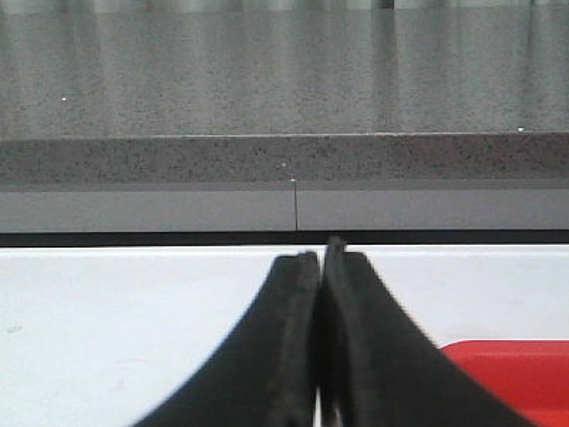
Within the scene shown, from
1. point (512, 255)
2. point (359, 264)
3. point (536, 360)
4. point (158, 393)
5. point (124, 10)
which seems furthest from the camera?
point (124, 10)

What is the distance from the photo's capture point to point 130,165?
568 millimetres

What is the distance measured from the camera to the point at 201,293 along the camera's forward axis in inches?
20.75

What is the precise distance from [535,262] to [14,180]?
0.42m

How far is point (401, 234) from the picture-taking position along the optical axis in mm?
585

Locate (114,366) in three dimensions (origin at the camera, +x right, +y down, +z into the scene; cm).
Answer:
(-10.6, 9.4, 45.8)

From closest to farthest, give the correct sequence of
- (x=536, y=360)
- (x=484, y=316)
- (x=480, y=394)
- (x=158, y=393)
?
(x=480, y=394) < (x=536, y=360) < (x=158, y=393) < (x=484, y=316)

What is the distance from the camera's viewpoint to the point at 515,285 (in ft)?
1.68

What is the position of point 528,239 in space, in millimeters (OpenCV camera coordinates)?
(201, 22, 574)

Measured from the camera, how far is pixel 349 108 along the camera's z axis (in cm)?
60.0

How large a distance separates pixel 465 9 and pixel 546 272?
662mm

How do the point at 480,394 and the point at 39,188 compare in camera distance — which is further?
the point at 39,188

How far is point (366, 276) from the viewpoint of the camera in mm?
111

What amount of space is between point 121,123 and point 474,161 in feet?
0.97

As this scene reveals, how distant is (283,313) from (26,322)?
1.470 feet

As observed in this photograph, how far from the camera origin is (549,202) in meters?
0.56

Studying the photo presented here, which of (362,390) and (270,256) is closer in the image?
(362,390)

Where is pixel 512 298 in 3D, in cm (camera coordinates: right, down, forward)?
(16.2, 6.0, 49.8)

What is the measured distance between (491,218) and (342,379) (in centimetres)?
50.0

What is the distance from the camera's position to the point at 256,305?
10.5 cm

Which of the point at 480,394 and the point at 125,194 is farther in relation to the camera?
the point at 125,194

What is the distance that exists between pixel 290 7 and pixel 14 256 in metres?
0.69

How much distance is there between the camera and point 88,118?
23.98 inches
